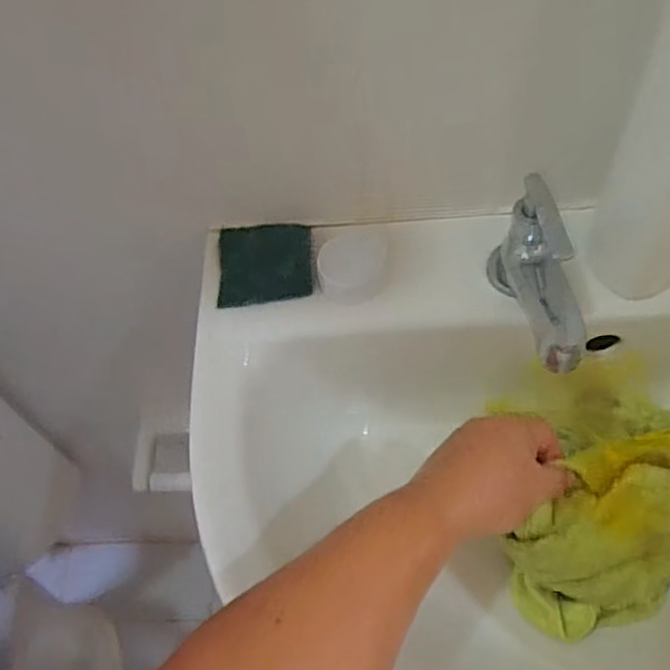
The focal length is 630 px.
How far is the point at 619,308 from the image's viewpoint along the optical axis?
50.5 cm

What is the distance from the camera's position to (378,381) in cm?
50.0

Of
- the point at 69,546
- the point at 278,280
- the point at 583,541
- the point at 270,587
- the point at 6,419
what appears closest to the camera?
the point at 270,587

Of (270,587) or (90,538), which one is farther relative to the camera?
(90,538)

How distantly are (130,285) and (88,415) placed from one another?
19.4cm

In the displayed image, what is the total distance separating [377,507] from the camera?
339 mm

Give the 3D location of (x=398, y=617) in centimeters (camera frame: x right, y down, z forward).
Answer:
(3.2, 14.0, 30.9)

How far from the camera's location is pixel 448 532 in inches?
13.01

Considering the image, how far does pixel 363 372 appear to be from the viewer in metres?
0.49

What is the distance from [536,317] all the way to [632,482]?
0.420ft

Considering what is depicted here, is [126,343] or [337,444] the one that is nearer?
[337,444]

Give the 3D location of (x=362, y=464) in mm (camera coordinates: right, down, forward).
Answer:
(22, 104, 501)

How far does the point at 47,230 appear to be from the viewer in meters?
0.67

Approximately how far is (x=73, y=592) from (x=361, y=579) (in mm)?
1081

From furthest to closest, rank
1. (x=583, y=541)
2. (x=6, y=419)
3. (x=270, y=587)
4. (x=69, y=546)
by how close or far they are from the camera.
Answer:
(x=69, y=546) > (x=6, y=419) > (x=583, y=541) > (x=270, y=587)

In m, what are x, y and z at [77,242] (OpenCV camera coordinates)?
(-0.275, -0.099, 0.687)

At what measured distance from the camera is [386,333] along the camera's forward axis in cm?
49.2

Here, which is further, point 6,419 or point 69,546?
point 69,546

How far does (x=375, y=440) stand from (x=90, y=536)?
3.033 feet

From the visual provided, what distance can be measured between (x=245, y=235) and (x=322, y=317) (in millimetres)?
93

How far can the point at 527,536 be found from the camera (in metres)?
0.41

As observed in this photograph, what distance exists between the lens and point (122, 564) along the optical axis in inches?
49.52

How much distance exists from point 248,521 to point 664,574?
27.5 cm
